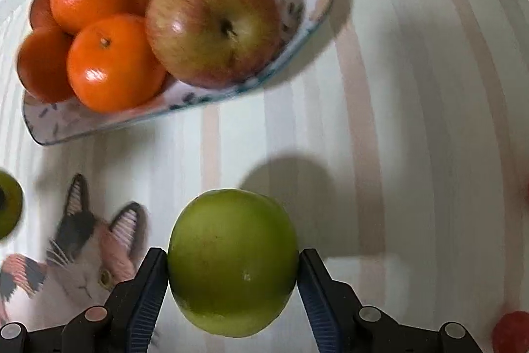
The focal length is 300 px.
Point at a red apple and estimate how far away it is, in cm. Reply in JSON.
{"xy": [213, 19], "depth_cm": 11.5}
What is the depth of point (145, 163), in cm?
19.7
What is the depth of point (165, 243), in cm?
18.3
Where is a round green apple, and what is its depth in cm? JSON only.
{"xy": [232, 248], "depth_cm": 9.9}
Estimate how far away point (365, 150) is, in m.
0.143
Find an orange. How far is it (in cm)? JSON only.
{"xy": [115, 73], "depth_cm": 15.0}
